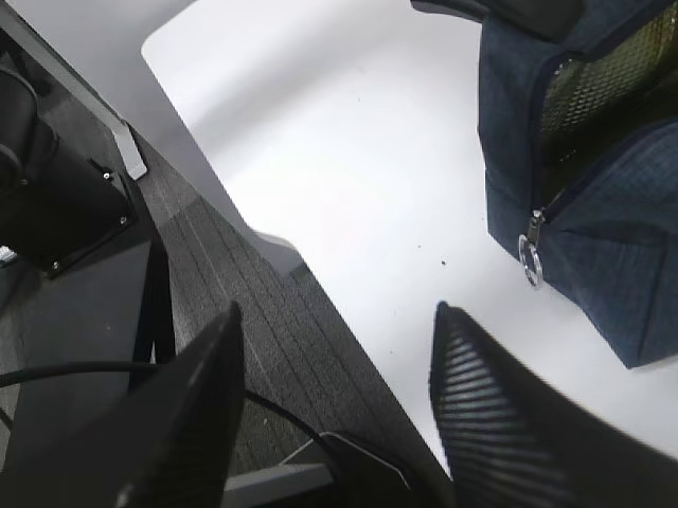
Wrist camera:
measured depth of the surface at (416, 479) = 107.3 cm
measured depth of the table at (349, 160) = 48.1 cm
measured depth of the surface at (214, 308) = 151.6 cm
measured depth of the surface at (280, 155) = 52.2 cm
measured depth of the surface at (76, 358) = 46.8 cm
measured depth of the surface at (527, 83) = 22.4 cm
